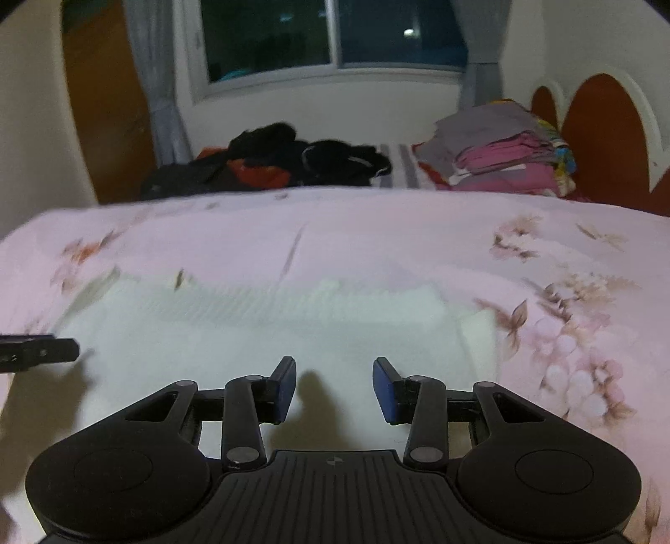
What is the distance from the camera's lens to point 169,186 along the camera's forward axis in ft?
3.329

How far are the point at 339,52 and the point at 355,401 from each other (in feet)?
6.224

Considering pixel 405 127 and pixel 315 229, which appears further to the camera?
pixel 405 127

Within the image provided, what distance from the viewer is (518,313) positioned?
0.765ft

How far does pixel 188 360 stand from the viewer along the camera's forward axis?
215 millimetres

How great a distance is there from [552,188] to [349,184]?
0.806m

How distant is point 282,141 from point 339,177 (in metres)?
0.440

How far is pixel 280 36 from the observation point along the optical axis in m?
1.375

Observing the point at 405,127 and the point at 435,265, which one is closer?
the point at 435,265

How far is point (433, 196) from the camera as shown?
391 mm

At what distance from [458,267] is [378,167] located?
1.049 metres

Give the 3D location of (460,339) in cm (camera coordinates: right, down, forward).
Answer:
(9.1, 3.6, 21.1)

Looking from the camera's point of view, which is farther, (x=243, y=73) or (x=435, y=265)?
(x=243, y=73)

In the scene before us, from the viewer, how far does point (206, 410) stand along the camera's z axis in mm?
86

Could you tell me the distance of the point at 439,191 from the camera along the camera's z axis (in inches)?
15.82

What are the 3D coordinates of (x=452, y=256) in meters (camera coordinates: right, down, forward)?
(0.118, -0.034, 0.296)

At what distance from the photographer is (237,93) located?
1.571 m

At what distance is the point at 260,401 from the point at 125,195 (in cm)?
263.3

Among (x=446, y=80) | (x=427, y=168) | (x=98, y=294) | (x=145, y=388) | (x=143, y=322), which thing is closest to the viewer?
(x=145, y=388)

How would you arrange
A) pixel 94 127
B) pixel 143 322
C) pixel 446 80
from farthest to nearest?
pixel 94 127, pixel 446 80, pixel 143 322

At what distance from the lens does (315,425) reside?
172 mm

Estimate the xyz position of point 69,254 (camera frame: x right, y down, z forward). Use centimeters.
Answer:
(-42.2, -5.6, 36.3)

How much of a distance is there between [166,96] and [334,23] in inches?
43.63
